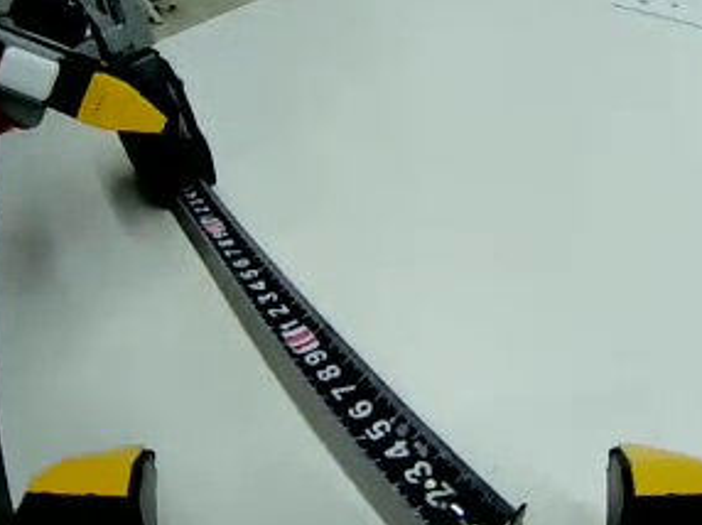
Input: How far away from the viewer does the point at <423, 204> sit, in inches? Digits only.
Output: 9.9
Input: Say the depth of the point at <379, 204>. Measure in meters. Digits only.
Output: 0.260
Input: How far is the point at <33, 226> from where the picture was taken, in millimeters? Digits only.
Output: 327
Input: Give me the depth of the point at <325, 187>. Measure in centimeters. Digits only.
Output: 28.0
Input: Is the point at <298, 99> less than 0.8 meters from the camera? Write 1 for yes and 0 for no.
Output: 1
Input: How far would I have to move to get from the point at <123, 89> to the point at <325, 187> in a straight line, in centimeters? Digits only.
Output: 12.2
